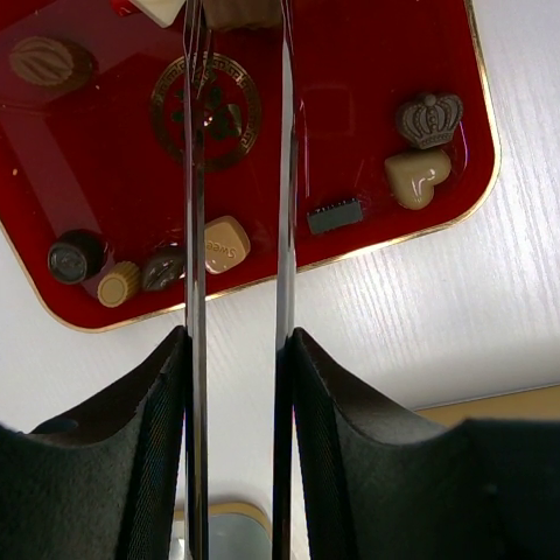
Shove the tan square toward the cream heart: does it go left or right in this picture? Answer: Right.
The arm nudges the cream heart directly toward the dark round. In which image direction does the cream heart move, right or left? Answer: Left.
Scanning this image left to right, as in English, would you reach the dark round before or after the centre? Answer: Before.
